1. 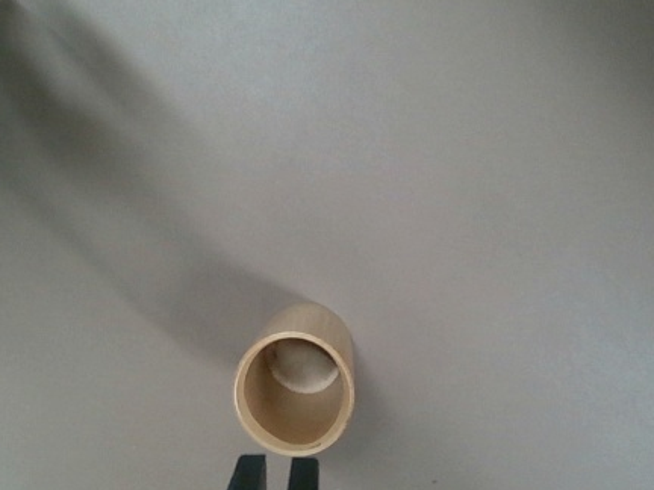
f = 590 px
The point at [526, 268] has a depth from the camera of 488 millimeters.
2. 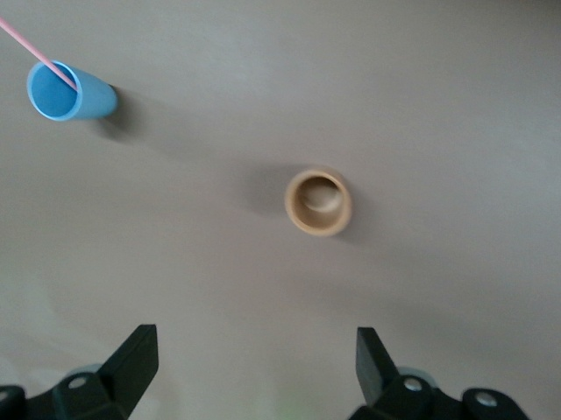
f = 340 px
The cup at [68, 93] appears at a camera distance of 528 millimeters.
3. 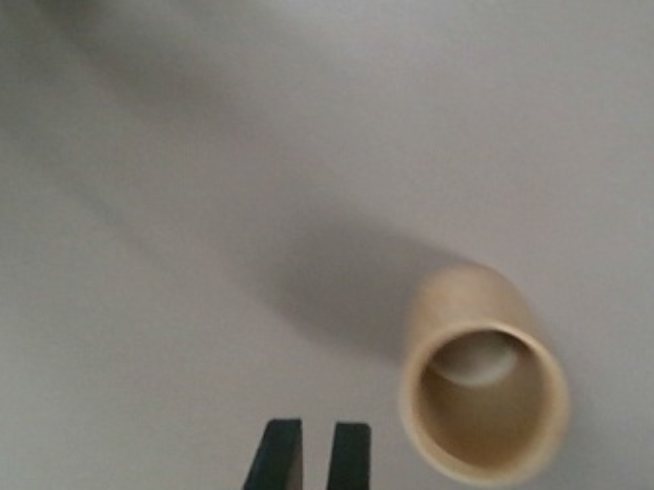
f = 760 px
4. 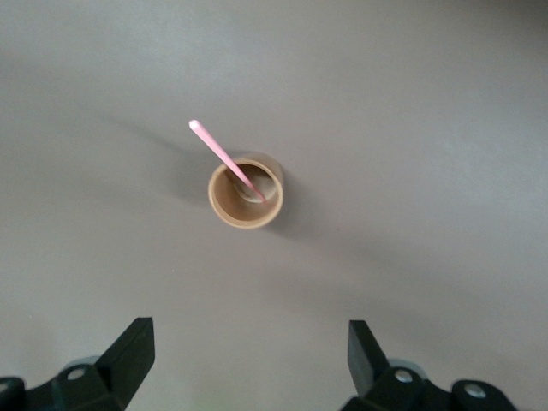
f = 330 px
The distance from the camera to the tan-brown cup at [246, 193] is 480 millimeters.
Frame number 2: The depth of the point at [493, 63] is 480 millimeters.
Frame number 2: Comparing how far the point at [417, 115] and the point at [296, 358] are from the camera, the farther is the point at [296, 358].
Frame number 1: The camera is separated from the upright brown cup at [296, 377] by 481 millimeters.
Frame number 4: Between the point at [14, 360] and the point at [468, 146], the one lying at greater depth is the point at [14, 360].
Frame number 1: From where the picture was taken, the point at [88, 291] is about 497 millimeters away.
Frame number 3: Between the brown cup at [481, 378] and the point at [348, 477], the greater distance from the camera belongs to the brown cup at [481, 378].
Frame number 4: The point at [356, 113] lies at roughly 464 millimeters from the camera.
